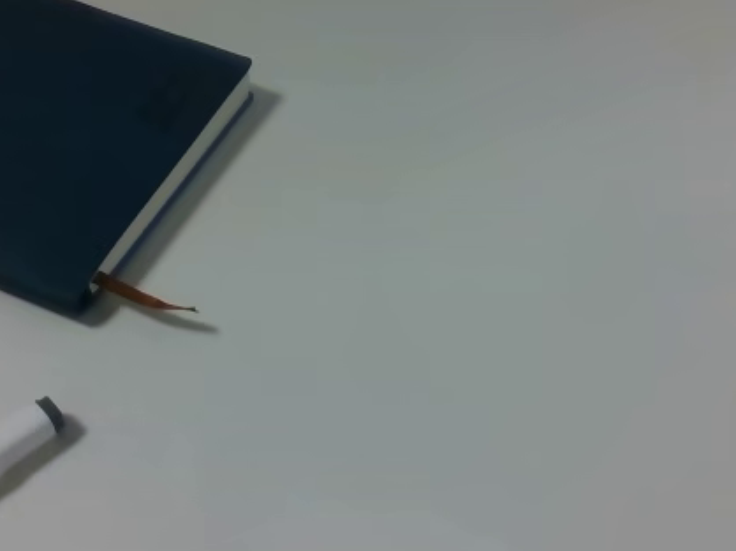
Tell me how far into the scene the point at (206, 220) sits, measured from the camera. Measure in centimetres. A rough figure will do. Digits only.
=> 48
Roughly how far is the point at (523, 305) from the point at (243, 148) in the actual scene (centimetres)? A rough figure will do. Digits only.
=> 15
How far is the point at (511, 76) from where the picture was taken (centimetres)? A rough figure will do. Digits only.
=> 56
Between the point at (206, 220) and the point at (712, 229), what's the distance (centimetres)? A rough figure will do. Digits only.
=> 23
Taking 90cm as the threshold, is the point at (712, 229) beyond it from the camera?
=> no
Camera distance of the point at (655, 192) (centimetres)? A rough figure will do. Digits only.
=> 51
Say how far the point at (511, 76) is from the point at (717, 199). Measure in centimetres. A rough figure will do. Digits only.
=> 12
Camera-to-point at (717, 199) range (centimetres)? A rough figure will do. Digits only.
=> 51
